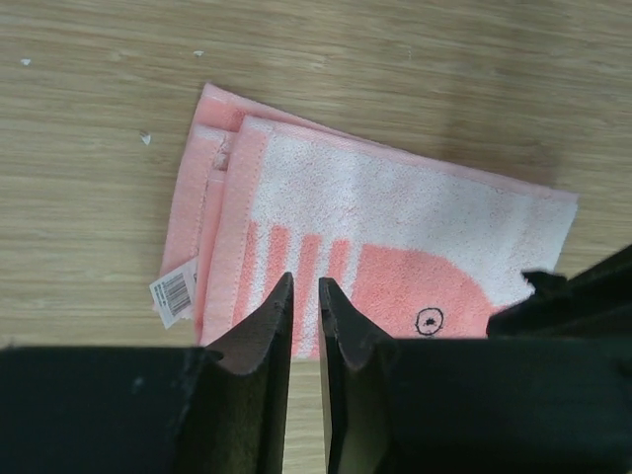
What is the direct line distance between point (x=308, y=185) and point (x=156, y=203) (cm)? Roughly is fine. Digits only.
9
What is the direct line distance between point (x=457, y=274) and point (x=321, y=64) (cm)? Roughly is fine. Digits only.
15
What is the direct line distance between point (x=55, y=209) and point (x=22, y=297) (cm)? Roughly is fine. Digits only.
6
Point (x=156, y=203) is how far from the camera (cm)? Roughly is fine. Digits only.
22
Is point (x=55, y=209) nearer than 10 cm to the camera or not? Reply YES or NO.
NO
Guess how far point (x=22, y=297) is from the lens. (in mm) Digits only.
216
